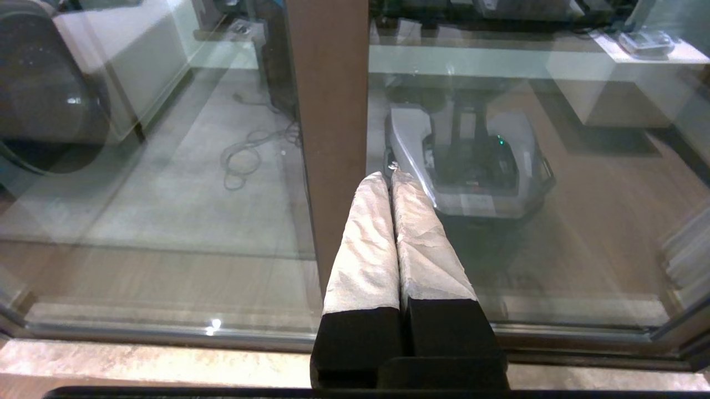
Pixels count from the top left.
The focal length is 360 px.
### The brown upright stile seen at <333, 111>: less than 11 inches from camera?
No.

### distance from camera to the spot at <328, 241> in inches? A rough figure will do. Reply in plain English.
Its depth is about 23 inches.

### How far away does the spot at <343, 90> sit from the point where this was shot in inches? A rough figure will do. Reply in plain English.
15 inches or so.

### If you stretched a string from the brown upright stile seen at <333, 111> straight to the spot at <328, 241>, how long would it be in inches? A rough figure will do. Reply in plain English.
They're about 9 inches apart.

